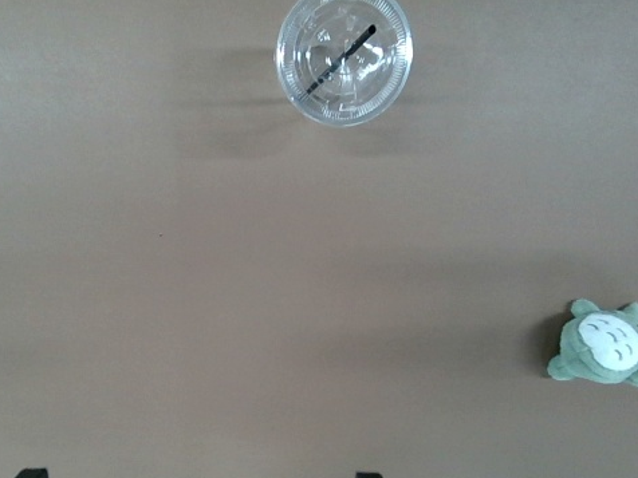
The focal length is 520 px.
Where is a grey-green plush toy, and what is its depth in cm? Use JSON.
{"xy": [609, 347], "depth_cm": 52.2}
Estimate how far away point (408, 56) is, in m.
0.433
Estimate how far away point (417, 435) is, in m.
0.603
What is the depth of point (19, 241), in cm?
55.0
